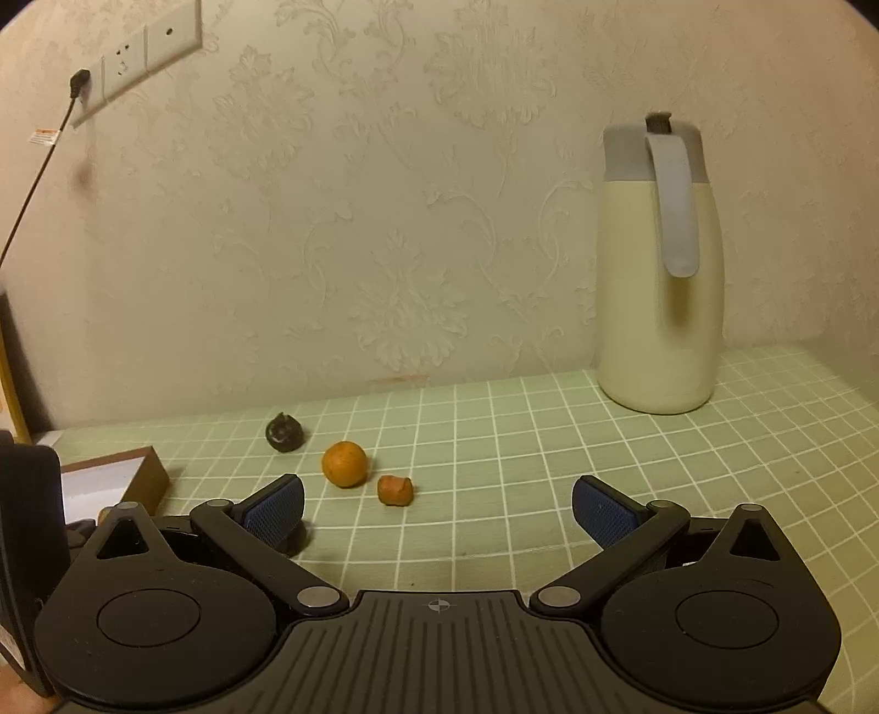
<question>Determine which object is narrower in real life: the cream jug or the round orange fruit at pixel (343,464).
[A] the round orange fruit
[B] the cream jug</question>
<answer>A</answer>
<question>Should the round orange fruit at pixel (343,464) go down or up in the frame in order to reach the cream jug?
[A] down
[B] up</question>
<answer>B</answer>
<question>Moving the cream jug toward the dark fruit at pixel (285,435): is that a move to the left or to the right in this view?
[A] left
[B] right</question>
<answer>A</answer>
<question>In comparison with the round orange fruit at pixel (343,464), is the cream jug positioned left or right in the photo?
[A] right
[B] left</question>
<answer>A</answer>
